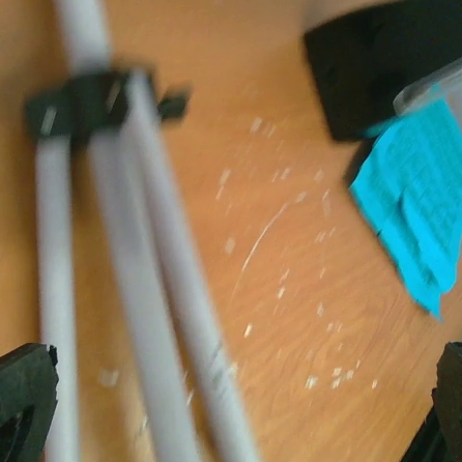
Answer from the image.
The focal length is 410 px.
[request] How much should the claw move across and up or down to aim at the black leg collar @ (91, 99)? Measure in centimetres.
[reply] 6.4 left and 4.6 up
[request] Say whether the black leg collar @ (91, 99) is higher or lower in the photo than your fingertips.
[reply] higher
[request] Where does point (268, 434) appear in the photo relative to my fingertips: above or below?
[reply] below
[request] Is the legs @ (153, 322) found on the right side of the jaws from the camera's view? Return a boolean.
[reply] false
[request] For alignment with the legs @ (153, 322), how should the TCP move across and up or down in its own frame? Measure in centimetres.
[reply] 3.8 left and 4.0 down
